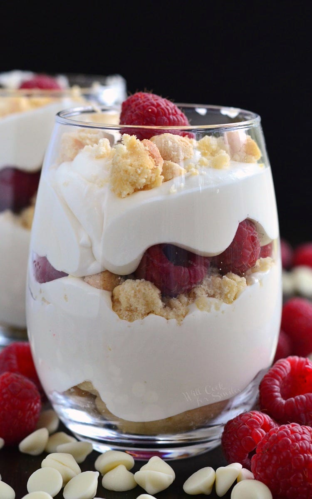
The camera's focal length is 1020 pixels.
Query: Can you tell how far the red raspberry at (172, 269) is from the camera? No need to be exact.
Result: ~32 cm
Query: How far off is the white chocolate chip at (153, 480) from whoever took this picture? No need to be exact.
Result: ~33 cm
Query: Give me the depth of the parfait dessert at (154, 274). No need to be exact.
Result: ~32 cm
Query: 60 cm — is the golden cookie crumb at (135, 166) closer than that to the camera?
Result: Yes
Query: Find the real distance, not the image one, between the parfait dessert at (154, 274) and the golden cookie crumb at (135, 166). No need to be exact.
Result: ~3 cm
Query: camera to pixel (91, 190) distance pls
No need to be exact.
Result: ~33 cm
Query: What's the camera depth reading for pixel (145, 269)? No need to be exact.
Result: ~32 cm
